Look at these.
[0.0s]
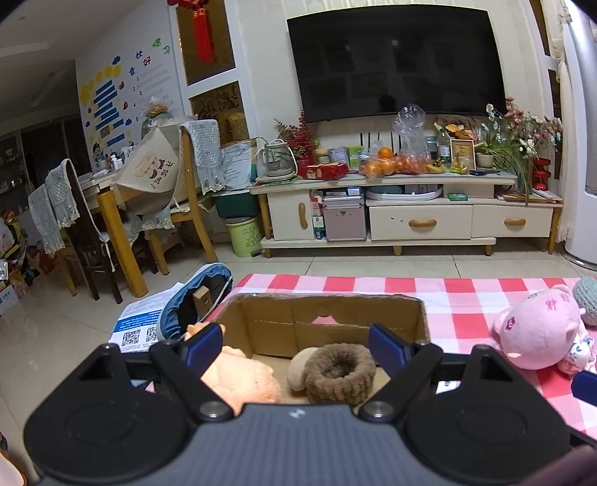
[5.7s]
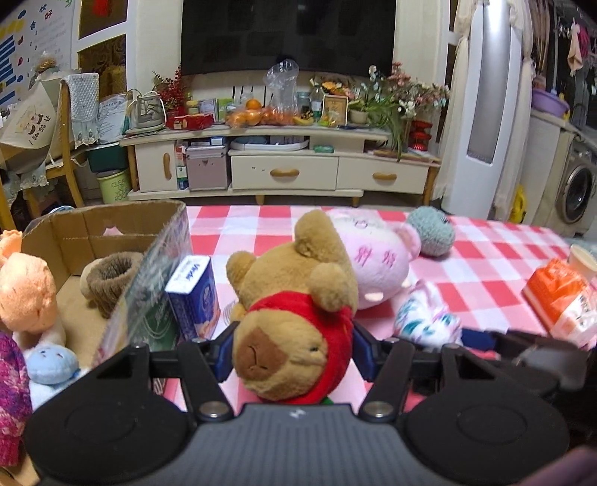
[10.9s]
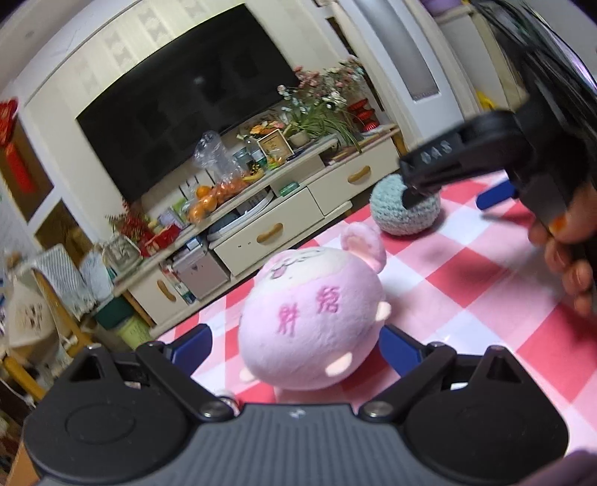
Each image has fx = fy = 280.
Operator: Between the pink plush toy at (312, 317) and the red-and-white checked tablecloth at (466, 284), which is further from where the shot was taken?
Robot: In terms of distance to the camera, between the red-and-white checked tablecloth at (466, 284) and the pink plush toy at (312, 317) the larger belongs to the red-and-white checked tablecloth.
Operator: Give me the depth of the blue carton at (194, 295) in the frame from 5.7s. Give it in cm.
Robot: From the lens, the blue carton at (194, 295) in the frame from 5.7s is about 19.2 cm away.
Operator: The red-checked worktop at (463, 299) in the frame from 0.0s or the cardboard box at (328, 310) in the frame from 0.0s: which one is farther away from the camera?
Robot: Between the red-checked worktop at (463, 299) in the frame from 0.0s and the cardboard box at (328, 310) in the frame from 0.0s, the greater distance from the camera belongs to the red-checked worktop.
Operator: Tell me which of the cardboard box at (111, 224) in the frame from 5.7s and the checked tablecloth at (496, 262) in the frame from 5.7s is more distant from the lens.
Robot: Between the cardboard box at (111, 224) in the frame from 5.7s and the checked tablecloth at (496, 262) in the frame from 5.7s, the more distant from the lens is the checked tablecloth.
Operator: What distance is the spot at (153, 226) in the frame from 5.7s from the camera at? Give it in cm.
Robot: The range from the camera to the spot at (153, 226) in the frame from 5.7s is 25.1 cm.
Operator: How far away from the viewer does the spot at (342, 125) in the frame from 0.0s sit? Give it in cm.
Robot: The spot at (342, 125) in the frame from 0.0s is at a depth of 130.7 cm.
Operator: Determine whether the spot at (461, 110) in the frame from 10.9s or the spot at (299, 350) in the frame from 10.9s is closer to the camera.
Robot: In the comparison between the spot at (461, 110) in the frame from 10.9s and the spot at (299, 350) in the frame from 10.9s, the closer to the camera is the spot at (299, 350) in the frame from 10.9s.
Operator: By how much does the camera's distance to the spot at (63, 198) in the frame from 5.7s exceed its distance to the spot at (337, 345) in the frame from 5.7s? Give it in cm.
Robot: The depth offset of the spot at (63, 198) in the frame from 5.7s relative to the spot at (337, 345) in the frame from 5.7s is 119.8 cm.
